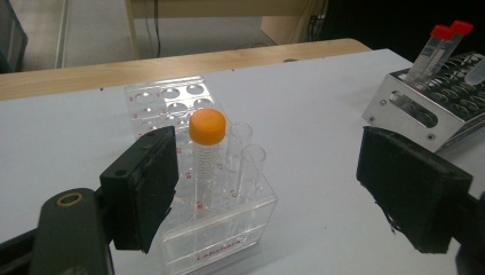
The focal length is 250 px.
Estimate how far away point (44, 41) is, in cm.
167.6
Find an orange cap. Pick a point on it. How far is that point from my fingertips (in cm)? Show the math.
Where the fingertips would meet: pixel (264, 141), depth ≈ 11.2 cm
Orange cap: pixel (207, 119), depth ≈ 14.1 cm
Forward = object depth − fingertip depth = 14.1 − 11.2 = 2.9 cm
Right of the fingertips ≈ -3.0 cm
Down from the fingertips ≈ -1.2 cm
Distance = √(forward² + right² + down²) = √(2.9² + (-3.0)² + (-1.2)²) = 4.3 cm
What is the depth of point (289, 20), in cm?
188.0
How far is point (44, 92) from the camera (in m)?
0.347
